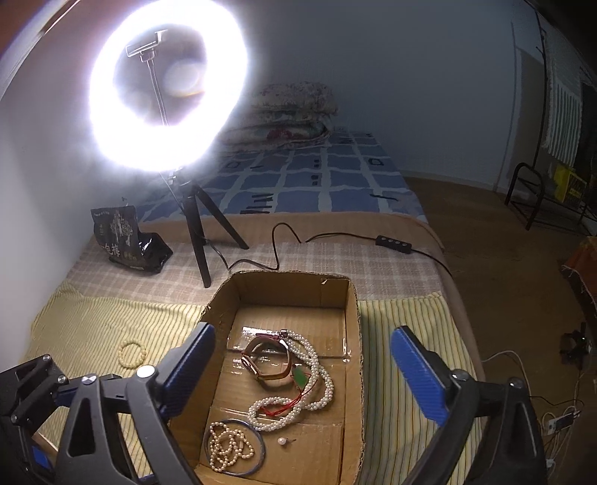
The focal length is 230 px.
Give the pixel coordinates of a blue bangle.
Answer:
(261,443)

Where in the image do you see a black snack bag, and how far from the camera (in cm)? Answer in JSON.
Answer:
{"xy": [123, 238], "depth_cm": 37.4}

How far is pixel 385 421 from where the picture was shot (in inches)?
7.70

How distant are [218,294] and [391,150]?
1535 millimetres

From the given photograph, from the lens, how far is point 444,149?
1273 millimetres

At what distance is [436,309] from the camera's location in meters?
0.29

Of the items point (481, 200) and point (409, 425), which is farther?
point (481, 200)

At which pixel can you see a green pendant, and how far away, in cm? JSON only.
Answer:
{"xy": [299, 377], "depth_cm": 24.3}

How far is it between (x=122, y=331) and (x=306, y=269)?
0.35 m

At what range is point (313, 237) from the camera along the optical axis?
44.7 centimetres

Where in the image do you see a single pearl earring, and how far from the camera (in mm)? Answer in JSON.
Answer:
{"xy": [282, 441], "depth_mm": 182}

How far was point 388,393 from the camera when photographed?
8.64 inches

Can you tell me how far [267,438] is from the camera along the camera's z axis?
0.620 ft

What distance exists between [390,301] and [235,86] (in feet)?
1.17

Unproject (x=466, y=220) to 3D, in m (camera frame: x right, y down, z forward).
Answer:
(0.953, -0.224, 1.052)

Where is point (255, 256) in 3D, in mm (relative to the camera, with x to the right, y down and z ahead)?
(-82, -5, 417)

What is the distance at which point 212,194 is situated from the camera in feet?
2.20

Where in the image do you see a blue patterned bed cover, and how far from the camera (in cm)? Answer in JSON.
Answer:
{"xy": [317, 179], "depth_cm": 70.2}

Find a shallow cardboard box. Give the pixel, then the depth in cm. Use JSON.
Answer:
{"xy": [350, 298], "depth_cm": 27.6}

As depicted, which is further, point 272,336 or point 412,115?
point 412,115

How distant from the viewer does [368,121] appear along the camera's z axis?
4.110ft

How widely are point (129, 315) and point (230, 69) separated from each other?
0.42 metres

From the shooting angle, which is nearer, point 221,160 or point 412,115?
point 221,160
